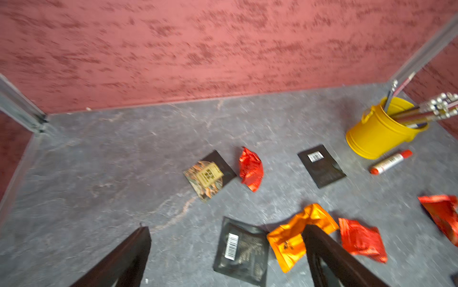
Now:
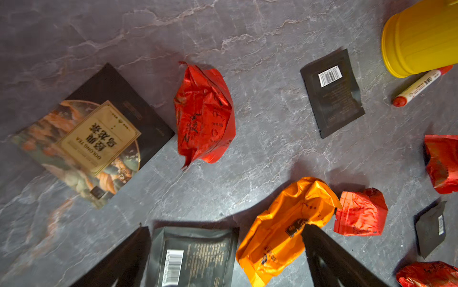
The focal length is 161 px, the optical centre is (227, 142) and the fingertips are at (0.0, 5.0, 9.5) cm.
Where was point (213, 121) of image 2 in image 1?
[254, 167]
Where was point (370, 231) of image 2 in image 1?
[368, 248]
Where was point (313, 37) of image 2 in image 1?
[301, 140]
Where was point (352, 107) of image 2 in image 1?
[335, 172]
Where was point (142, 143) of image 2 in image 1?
[223, 178]
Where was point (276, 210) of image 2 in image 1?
[292, 224]
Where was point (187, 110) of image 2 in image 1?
[243, 163]
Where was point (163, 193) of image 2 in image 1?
[229, 203]
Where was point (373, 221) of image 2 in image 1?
[367, 239]
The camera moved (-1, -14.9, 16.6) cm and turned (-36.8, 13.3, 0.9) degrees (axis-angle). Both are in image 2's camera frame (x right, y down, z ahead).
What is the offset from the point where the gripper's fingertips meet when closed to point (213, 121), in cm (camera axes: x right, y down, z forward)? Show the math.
In image 1: (254, 167)
Lens distortion: small, but non-square pixels can throw off triangulation
Estimated depth: about 12.9 cm
Right of the camera = (x - centre x) * depth / focal length = (213 - 227) * 12.9 / 161 = -1.1 cm
Down from the camera = (y - centre y) * depth / focal length = (121 - 142) * 12.9 / 161 = -1.7 cm
Offset = (right, down, depth) - fingertips = (-1.1, -1.7, 12.9) - (0.0, 5.0, 9.5) = (-1.1, -6.7, 3.4) cm
Is that point where the fingertips would close? no
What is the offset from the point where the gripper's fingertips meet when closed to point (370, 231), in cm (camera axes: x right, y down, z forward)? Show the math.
In image 1: (368, 248)
Lens distortion: small
With the camera's turn undone = (368, 248) rotated by (36.8, -13.3, -0.9) degrees = (298, 125)
Shift in y = 125 - 231 = -106 px
Pixels from centre = 125 - 142 = -17 px
Depth = (focal length * move down - pixels from centre * move ahead) / shift = (161 * (-14.9) - (-17) * 16.6) / (-106) = (-2398.9 - (-282.2)) / (-106) = -2116.7 / (-106) = 20.0 cm
Right of the camera: about 17.9 cm
Down from the camera: about 10.4 cm
Offset = (right, down, depth) - fingertips = (17.9, 10.4, 20.0) - (0.0, 5.0, 9.5) = (17.9, 5.4, 10.5) cm
Is that point where the fingertips would close? no
